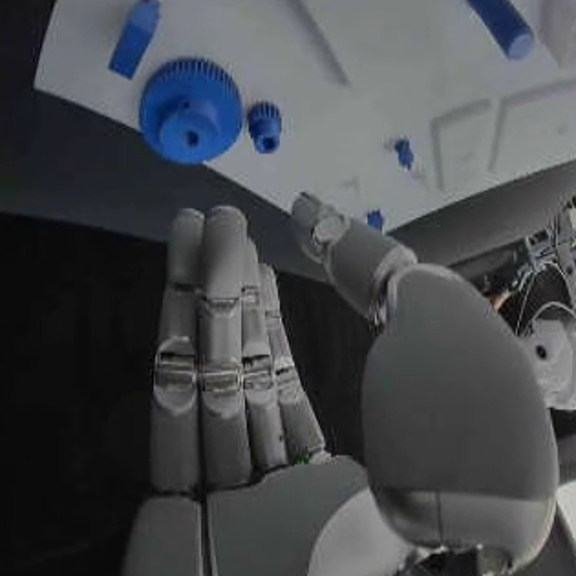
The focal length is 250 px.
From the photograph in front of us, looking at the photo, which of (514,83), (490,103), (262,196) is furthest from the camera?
(262,196)

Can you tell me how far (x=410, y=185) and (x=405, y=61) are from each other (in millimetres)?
150

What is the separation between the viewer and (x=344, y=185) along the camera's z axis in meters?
0.233

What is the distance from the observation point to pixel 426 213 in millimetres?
305

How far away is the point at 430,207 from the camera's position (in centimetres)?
29.2

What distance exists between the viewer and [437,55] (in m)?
0.109

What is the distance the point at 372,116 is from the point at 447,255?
1.564 feet

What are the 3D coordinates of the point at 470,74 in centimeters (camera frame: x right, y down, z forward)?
(11.9, -12.6, 11.8)

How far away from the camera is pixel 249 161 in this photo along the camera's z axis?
7.30 inches

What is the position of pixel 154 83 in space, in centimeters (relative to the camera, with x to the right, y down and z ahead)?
(-7.4, -8.7, 10.7)

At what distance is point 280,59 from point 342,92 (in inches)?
1.80

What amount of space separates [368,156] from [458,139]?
83 millimetres

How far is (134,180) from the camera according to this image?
18.0cm

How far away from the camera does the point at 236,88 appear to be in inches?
5.00

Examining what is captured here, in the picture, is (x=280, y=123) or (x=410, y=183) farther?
(x=410, y=183)

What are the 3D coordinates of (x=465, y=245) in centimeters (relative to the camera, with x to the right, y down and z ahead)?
(40.6, -8.9, 47.1)

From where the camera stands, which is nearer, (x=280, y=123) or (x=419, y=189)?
(x=280, y=123)

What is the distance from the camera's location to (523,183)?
24.3 centimetres

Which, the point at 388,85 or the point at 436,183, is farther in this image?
the point at 436,183

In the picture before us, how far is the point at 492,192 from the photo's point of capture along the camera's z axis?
0.883 feet

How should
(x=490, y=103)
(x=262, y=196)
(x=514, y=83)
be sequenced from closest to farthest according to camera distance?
(x=514, y=83)
(x=490, y=103)
(x=262, y=196)

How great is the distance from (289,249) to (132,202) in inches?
8.45

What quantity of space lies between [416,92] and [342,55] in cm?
7.0
